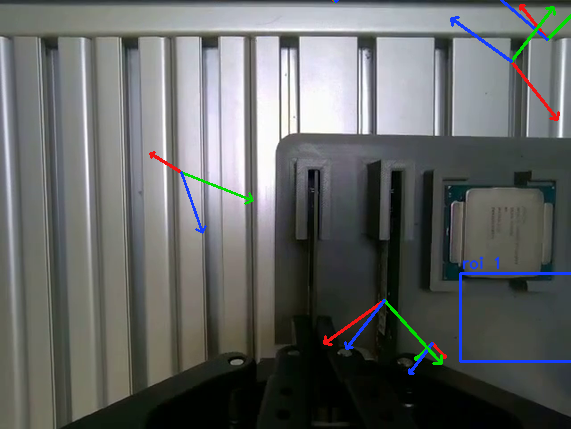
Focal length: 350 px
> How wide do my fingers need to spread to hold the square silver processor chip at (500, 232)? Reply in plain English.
Close to 3.9 centimetres.
